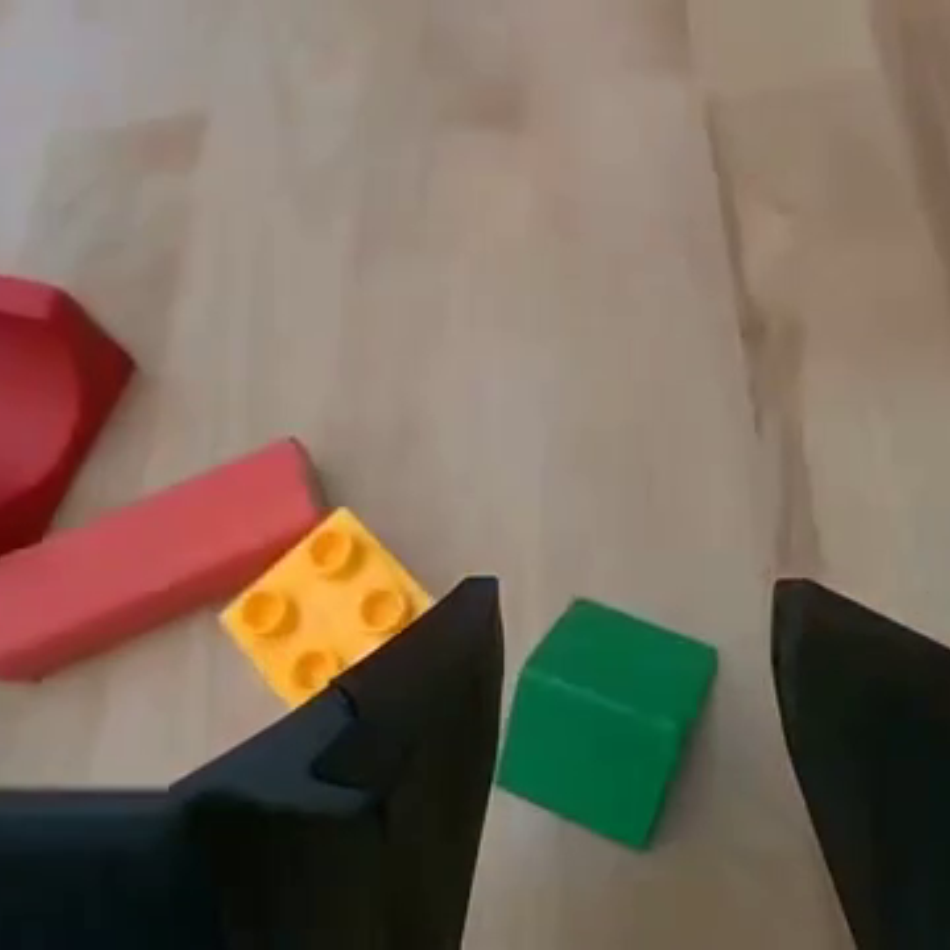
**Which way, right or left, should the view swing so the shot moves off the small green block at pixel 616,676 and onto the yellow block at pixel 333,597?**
left

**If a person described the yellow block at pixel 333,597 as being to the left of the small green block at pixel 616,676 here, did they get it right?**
yes

